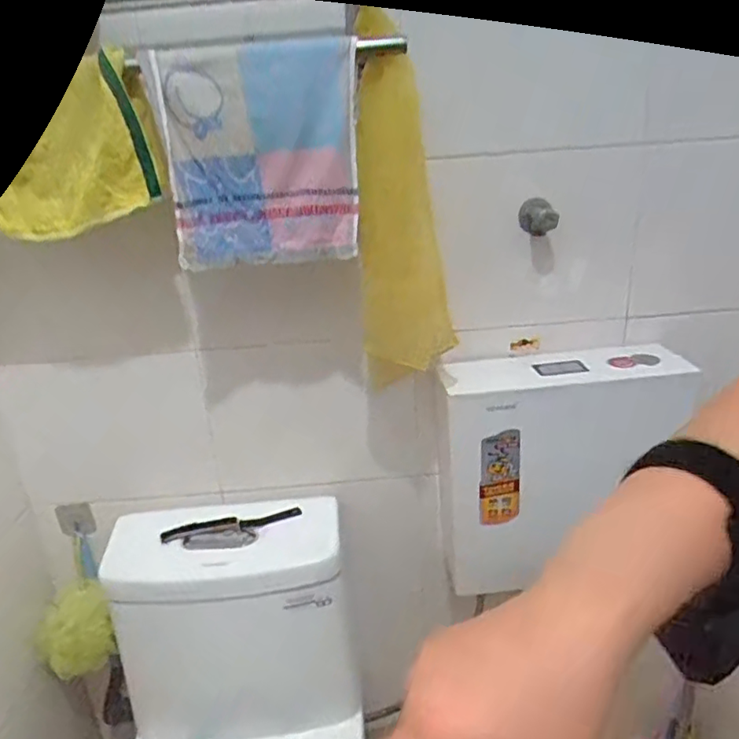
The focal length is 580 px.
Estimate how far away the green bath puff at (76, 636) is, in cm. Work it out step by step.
Opposite edges: (76, 580), (76, 678)
Actual span: about 16.1 cm
Span in the image = 678 - 580 = 98 px
Depth = focal length * actual span / span in the image = 580 * 16.1 / 98 = 95.3 cm
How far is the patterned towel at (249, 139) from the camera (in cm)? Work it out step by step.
Opposite edges: (249, 42), (249, 263)
Actual span: about 24.7 cm
Span in the image = 263 - 42 = 221 px
Depth = focal length * actual span / span in the image = 580 * 24.7 / 221 = 64.8 cm
